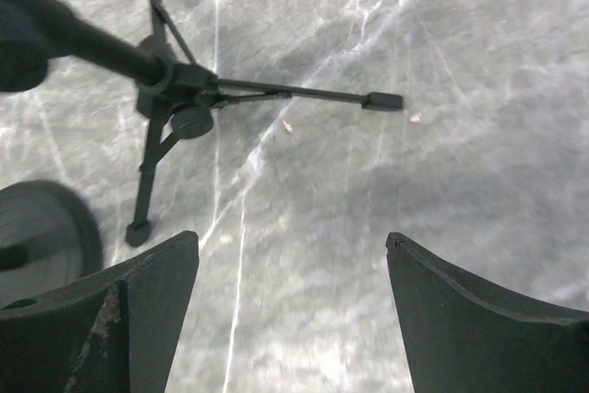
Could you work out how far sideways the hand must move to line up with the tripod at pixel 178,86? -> 5.4 cm left
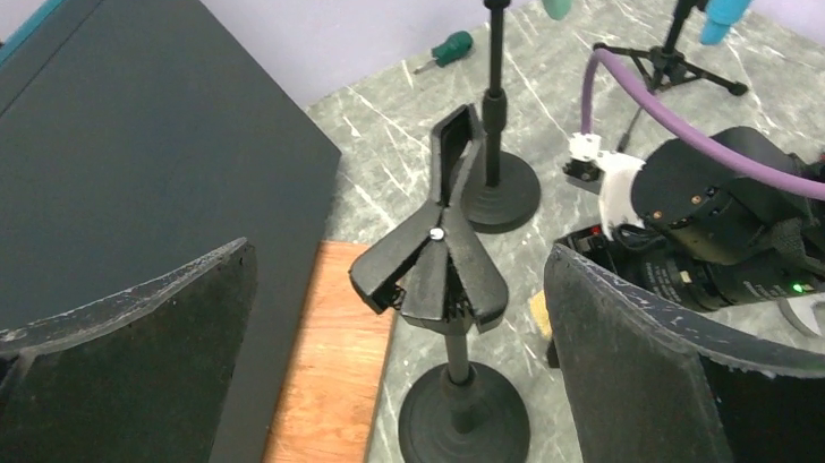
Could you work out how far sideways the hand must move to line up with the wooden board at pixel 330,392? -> 7.3 cm left
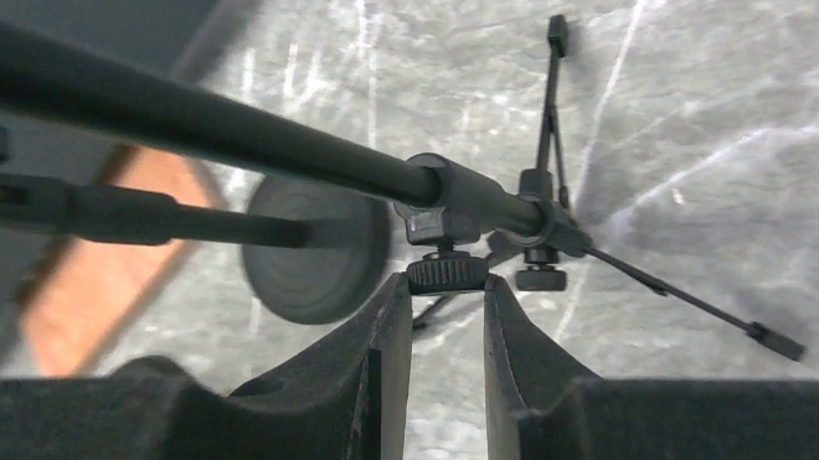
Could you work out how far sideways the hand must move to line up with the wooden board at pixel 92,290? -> 28.6 cm left
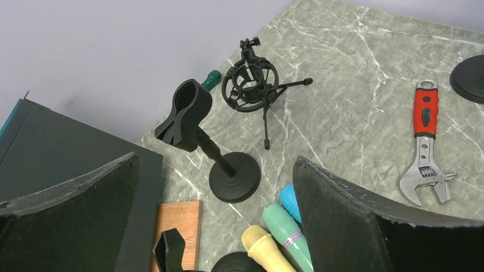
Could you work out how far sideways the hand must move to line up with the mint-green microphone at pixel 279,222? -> 9.2 cm right
